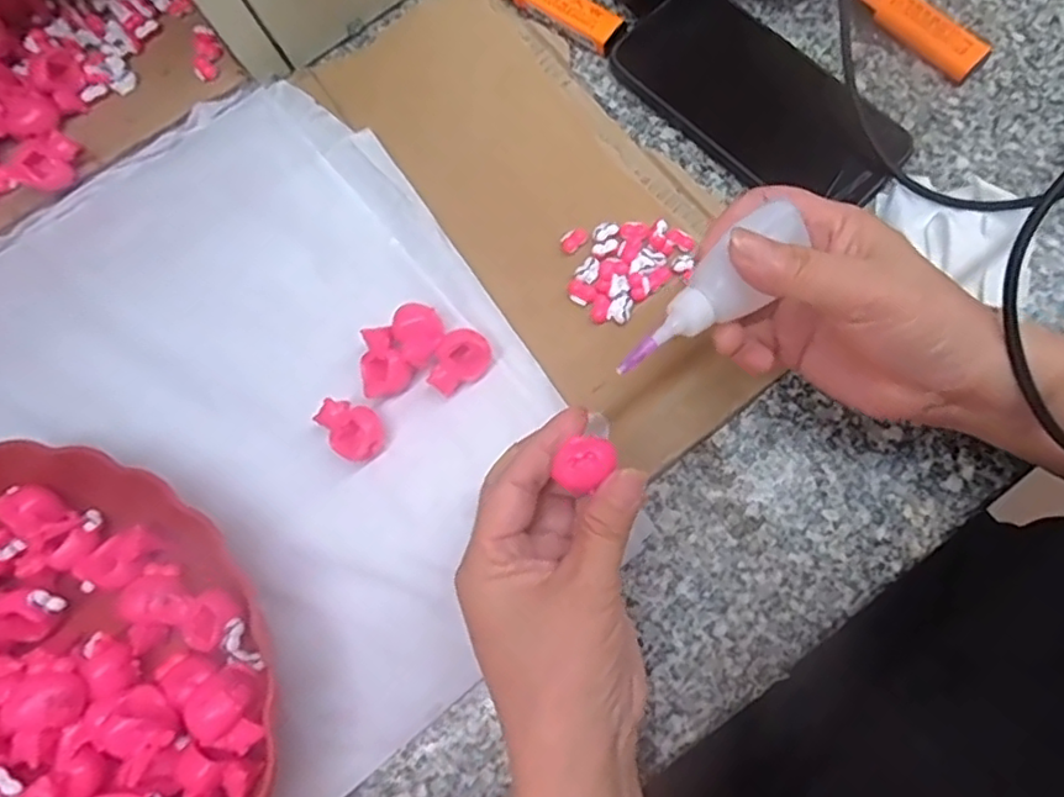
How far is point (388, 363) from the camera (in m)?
0.333
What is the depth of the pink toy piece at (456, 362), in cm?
33.9
